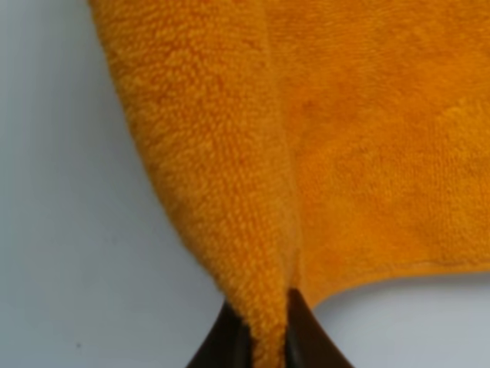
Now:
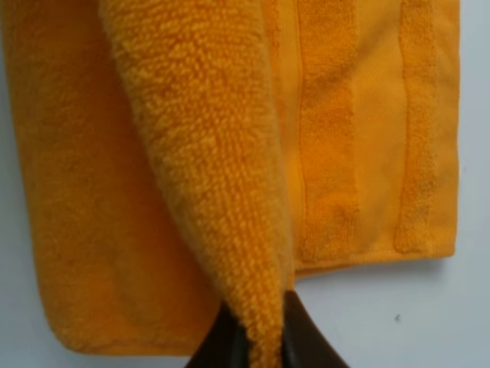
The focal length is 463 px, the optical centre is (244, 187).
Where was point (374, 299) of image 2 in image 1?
out of view
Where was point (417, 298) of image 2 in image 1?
out of view
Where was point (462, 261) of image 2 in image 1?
out of view
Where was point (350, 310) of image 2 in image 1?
out of view
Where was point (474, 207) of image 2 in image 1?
out of view
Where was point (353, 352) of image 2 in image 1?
out of view
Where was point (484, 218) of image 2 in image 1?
out of view
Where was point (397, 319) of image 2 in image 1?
out of view
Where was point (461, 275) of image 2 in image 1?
out of view
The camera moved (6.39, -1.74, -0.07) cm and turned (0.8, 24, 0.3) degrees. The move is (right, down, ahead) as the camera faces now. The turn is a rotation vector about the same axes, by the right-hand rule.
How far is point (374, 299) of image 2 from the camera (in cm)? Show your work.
In image 1: out of view, so can't triangulate
Estimated depth ≈ 24.9 cm
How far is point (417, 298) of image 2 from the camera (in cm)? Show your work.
In image 1: out of view, so can't triangulate
Estimated depth ≈ 25.7 cm
